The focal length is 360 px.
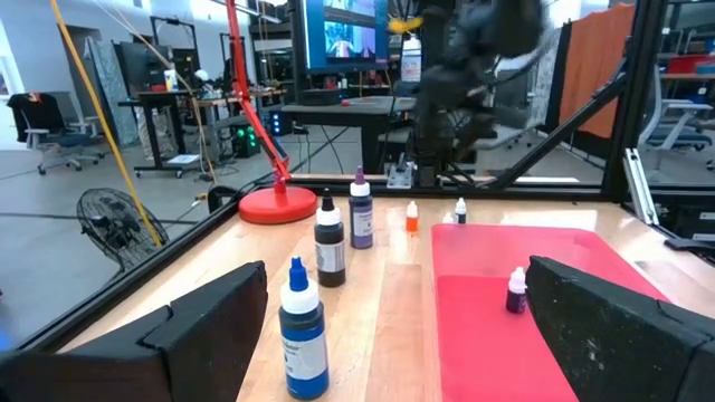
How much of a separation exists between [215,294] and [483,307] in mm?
377

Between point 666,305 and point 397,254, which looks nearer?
point 666,305

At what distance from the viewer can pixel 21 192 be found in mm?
3338

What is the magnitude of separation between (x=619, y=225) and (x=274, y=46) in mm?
4448

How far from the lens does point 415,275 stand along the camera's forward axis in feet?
1.544

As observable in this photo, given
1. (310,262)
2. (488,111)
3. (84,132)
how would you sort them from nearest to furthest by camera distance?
(488,111)
(310,262)
(84,132)

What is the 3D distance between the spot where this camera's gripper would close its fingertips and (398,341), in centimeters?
27.4

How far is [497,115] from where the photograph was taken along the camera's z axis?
0.435 m

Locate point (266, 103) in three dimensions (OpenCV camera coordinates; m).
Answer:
(-1.096, -1.181, 4.209)

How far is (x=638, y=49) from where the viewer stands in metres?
0.619

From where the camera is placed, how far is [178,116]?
12.121ft

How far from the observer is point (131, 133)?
4.270 m

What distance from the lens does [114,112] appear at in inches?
160.71

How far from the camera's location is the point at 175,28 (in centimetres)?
419.3

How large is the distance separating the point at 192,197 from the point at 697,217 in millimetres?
3135

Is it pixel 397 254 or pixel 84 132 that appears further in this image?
pixel 84 132

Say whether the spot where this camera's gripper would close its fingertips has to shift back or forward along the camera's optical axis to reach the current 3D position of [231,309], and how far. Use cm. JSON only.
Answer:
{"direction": "back", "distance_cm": 2.7}

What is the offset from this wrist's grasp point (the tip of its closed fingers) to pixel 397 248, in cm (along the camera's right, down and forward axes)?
(4.5, 4.7, 43.4)

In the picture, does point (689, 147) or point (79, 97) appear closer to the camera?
point (689, 147)

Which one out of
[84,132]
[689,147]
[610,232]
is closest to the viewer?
[610,232]

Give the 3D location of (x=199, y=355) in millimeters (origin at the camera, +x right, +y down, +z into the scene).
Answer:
(-31, 29, 70)

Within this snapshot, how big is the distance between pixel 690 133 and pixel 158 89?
4.900 metres

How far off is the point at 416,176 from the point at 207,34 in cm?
474.7

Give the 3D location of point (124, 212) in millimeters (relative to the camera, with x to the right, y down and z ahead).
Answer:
(-1082, 38, 1645)

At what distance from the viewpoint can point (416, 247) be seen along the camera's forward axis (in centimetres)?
54.6

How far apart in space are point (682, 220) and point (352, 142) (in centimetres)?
211.3

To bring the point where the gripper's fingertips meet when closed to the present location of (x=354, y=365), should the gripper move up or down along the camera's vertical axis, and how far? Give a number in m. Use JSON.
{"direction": "down", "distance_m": 0.128}
